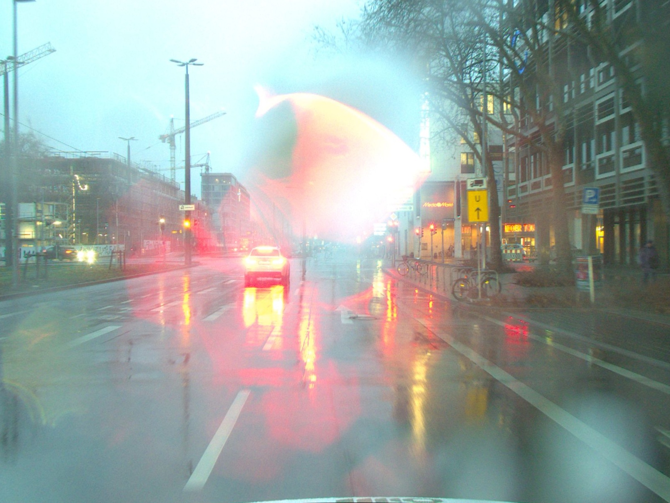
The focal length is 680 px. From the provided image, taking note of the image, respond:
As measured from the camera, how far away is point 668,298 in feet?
53.5

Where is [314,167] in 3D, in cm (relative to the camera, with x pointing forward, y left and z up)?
(5085, 155, 604)

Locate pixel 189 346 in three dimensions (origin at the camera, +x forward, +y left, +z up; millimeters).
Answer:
(50528, 10816, -6682)

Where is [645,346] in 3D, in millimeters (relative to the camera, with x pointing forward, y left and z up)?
(10974, -5103, -1486)

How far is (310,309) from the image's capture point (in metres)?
29.1

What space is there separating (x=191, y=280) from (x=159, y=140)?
10.0 m

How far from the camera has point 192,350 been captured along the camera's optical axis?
50.5 meters

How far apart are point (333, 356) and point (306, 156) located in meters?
14.6

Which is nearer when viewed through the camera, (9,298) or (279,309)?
(9,298)

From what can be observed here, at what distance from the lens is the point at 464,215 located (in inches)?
781

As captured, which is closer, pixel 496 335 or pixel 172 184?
pixel 496 335

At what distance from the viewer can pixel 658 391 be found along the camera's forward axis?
775 cm

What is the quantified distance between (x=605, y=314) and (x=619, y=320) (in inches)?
24.6

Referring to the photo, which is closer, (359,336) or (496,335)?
(496,335)

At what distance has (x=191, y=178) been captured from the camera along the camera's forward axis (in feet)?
166

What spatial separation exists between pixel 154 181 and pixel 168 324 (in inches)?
394

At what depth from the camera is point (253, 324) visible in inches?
1141

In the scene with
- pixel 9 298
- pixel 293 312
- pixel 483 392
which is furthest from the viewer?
pixel 293 312

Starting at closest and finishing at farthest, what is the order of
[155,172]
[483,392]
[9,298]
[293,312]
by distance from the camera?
[9,298] → [483,392] → [293,312] → [155,172]

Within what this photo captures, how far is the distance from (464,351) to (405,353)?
104ft

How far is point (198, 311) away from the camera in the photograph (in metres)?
50.9

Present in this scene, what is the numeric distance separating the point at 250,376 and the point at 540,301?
39.9 feet

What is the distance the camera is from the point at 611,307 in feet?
56.4
